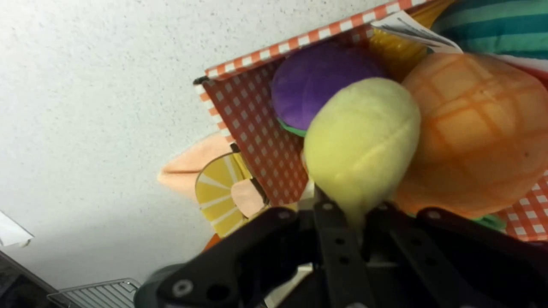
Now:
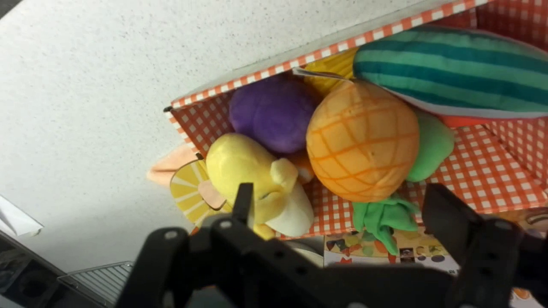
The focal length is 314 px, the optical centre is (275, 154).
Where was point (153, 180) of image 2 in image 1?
[164, 183]
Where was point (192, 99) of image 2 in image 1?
[236, 64]
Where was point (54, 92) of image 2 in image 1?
[51, 74]
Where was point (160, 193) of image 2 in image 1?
[171, 199]
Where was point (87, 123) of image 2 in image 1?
[88, 114]
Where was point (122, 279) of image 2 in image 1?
[121, 299]
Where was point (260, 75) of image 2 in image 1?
[339, 26]
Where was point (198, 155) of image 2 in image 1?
[232, 146]
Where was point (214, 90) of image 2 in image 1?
[268, 51]
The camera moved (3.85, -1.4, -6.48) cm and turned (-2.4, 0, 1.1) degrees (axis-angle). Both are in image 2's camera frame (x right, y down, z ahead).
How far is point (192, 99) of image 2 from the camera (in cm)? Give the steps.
Match in image 1: (236, 64)
Lens distortion: small
Corrected for the turn = (236, 64) rotated by (2.4, 0, -1.1) degrees = (234, 50)
Parallax in y = 50 − 99 = -49 px
Pixels from centre = 50 − 154 = -104 px
Depth = (focal length × move down − pixels from centre × move ahead) ÷ parallax = (314 × (-1.4) − (-104) × (-6.48)) ÷ (-49) = (-439.6 − 673.92) ÷ (-49) = -1113.52 ÷ (-49) = 22.7 cm
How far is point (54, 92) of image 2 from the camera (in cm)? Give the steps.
Match in image 1: (51, 74)
Lens distortion: small
Corrected for the turn = (51, 74) rotated by (2.4, 0, -1.1) degrees = (47, 64)
Parallax in y = 64 − 92 = -28 px
Pixels from centre = 64 − 154 = -90 px
Depth = (focal length × move down − pixels from centre × move ahead) ÷ parallax = (314 × (-1.4) − (-90) × (-6.48)) ÷ (-28) = (-439.6 − 583.2) ÷ (-28) = -1022.8 ÷ (-28) = 36.5 cm
